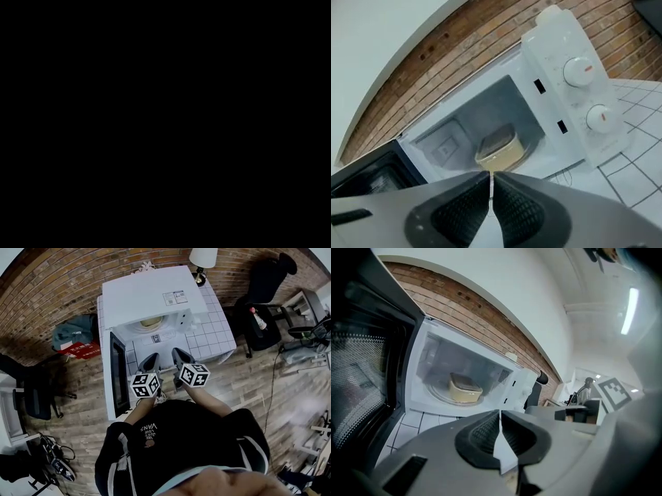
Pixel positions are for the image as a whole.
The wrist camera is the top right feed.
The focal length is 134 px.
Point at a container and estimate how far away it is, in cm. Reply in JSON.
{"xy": [500, 147], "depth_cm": 28.2}
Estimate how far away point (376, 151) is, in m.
0.227
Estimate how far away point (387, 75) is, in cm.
73.2
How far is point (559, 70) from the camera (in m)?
0.164
